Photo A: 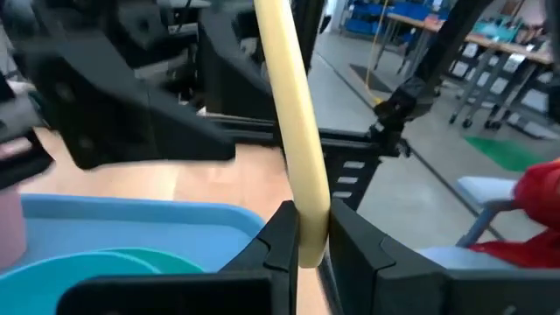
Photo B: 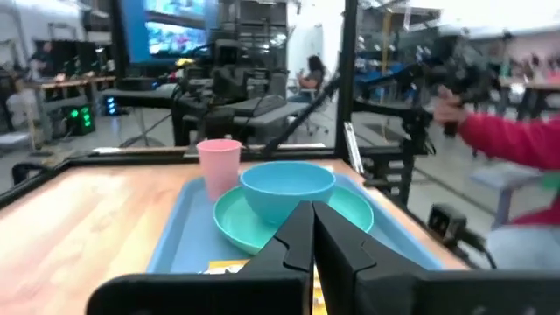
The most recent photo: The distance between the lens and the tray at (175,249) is 402 millimeters.
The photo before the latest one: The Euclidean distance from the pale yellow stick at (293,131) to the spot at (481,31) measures 4556 millimeters.
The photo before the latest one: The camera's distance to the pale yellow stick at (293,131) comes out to 96 millimeters.
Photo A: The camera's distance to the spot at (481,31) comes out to 3533 millimeters.
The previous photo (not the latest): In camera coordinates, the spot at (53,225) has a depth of 328 millimeters.
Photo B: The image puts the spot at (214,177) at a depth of 525 millimeters.
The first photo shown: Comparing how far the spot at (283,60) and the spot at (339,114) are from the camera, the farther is the spot at (339,114).
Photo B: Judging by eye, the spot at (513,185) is 871 millimeters from the camera.
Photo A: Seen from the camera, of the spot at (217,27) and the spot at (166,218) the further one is the spot at (166,218).
